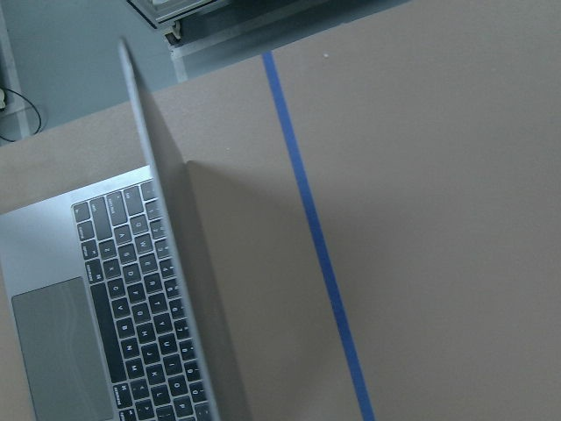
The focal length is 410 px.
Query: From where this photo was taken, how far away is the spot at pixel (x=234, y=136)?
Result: About 0.386m
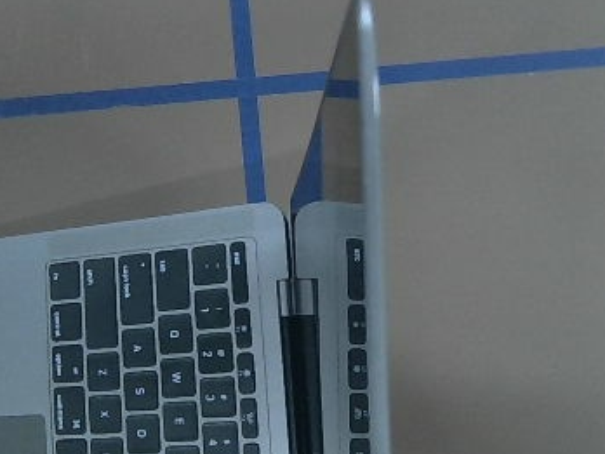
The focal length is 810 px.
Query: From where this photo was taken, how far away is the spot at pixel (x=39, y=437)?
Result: About 0.400m
